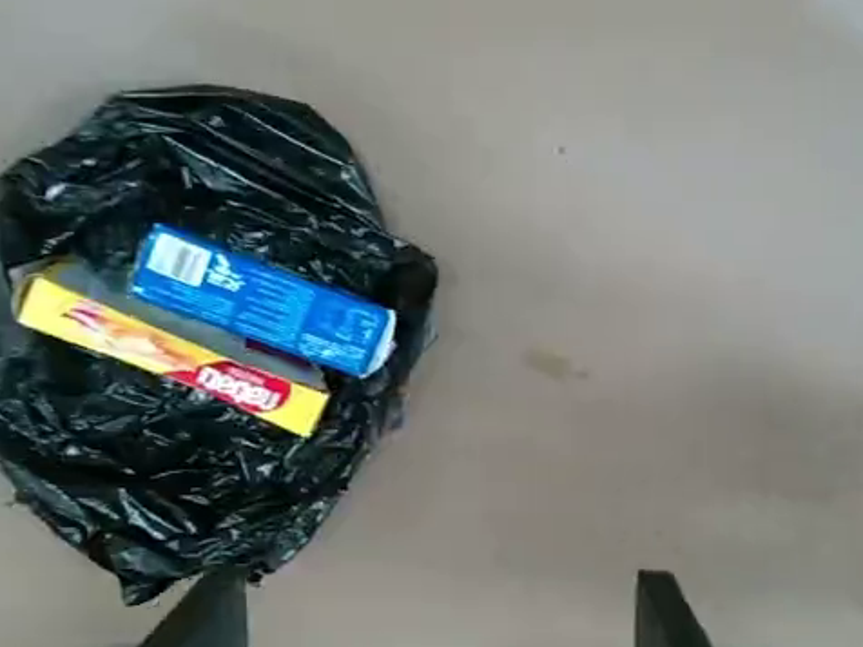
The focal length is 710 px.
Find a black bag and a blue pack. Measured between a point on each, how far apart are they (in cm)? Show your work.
Black bag: at (162, 481), depth ≈ 57.6 cm
Blue pack: at (211, 283), depth ≈ 48.4 cm
Gap in the image plane ≈ 17.1 cm
Depth gap = 57.6 - 48.4 = 9.2 cm
Straight-line distance = sqrt(gap in the image plane^2 + depth gap^2) = sqrt(17.1^2 + 9.2^2) = 19.4 cm
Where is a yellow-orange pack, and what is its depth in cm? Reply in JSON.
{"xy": [66, 299], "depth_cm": 43.3}
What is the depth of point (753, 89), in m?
0.623
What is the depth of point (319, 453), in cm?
58.9
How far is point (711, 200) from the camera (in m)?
0.647
